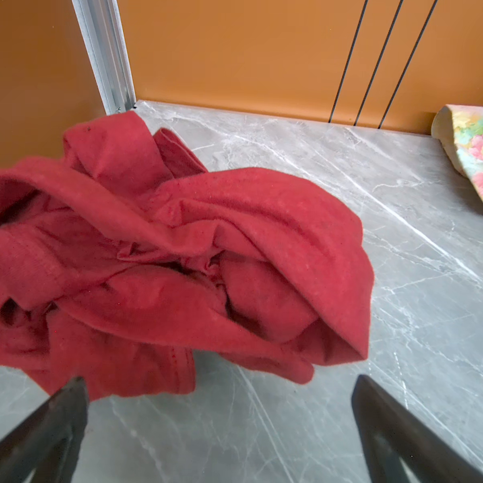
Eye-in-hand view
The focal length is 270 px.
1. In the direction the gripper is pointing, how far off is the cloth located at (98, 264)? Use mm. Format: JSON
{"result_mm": 82}
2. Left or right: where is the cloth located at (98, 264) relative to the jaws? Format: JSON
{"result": "left"}
